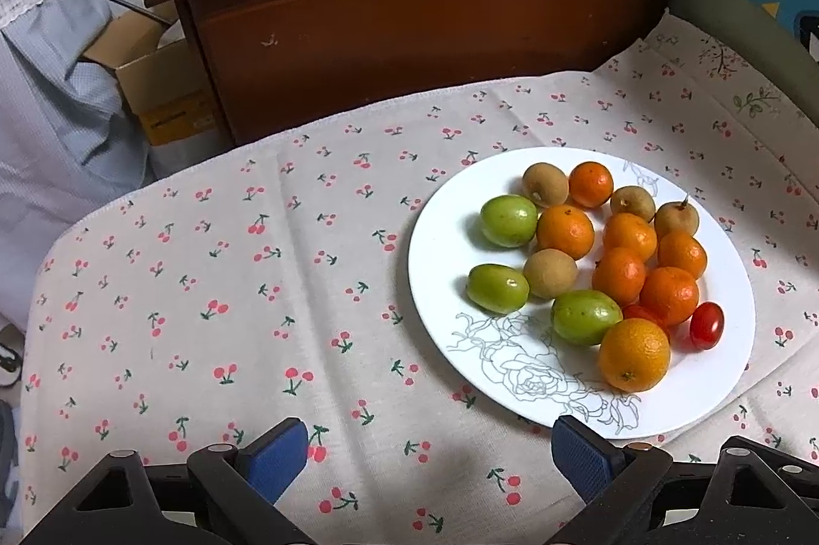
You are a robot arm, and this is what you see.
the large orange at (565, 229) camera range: 23.0cm.
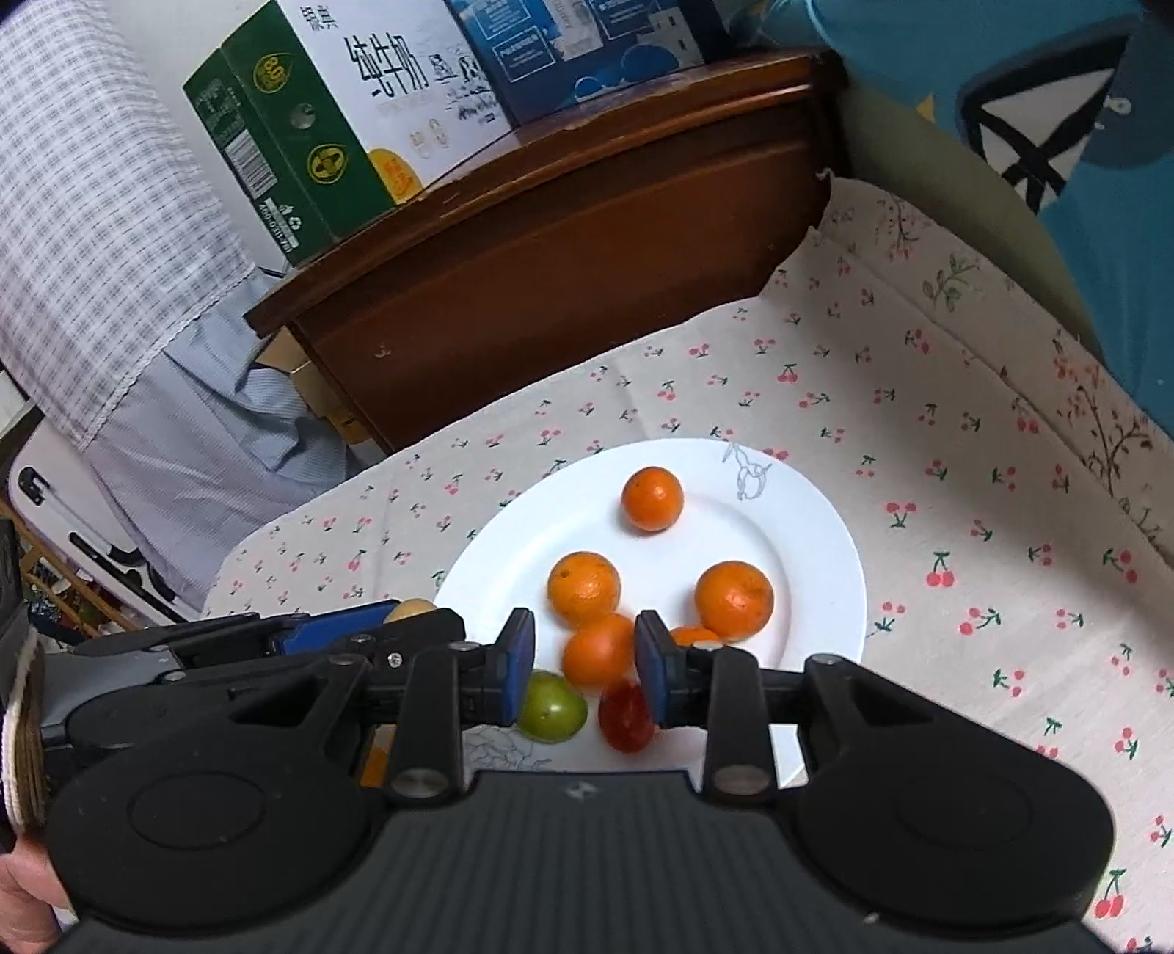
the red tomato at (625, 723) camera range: 18.3cm.
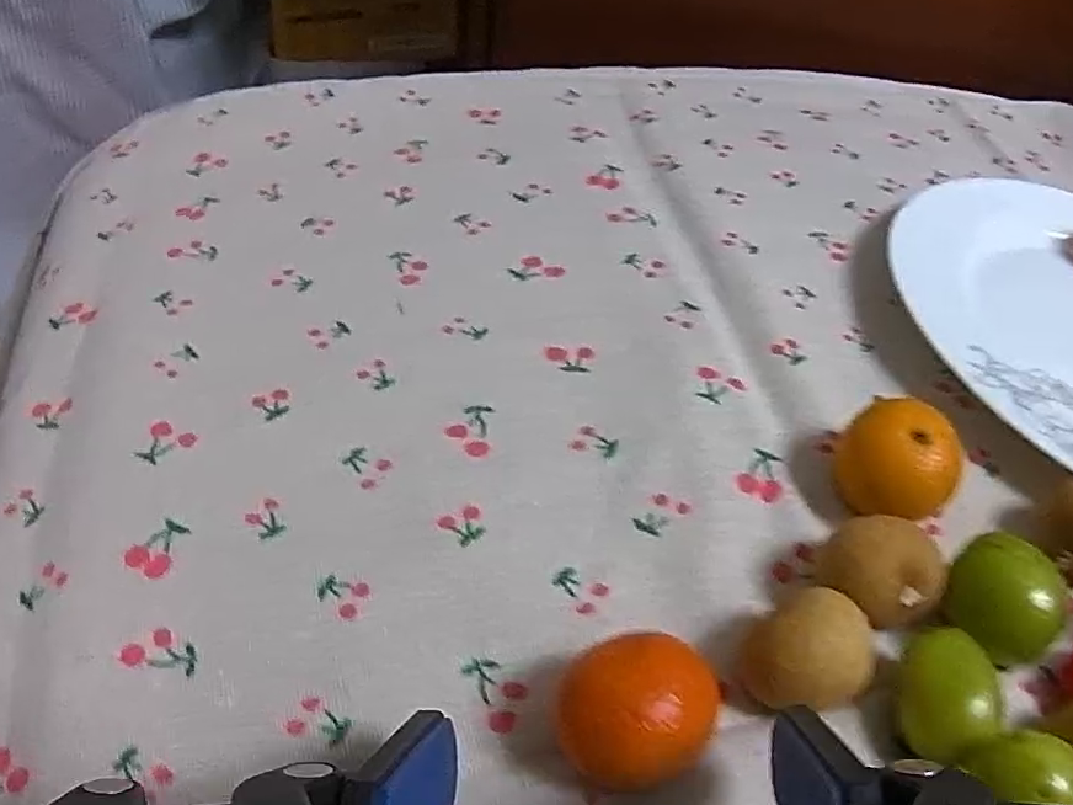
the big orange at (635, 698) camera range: 16.8cm.
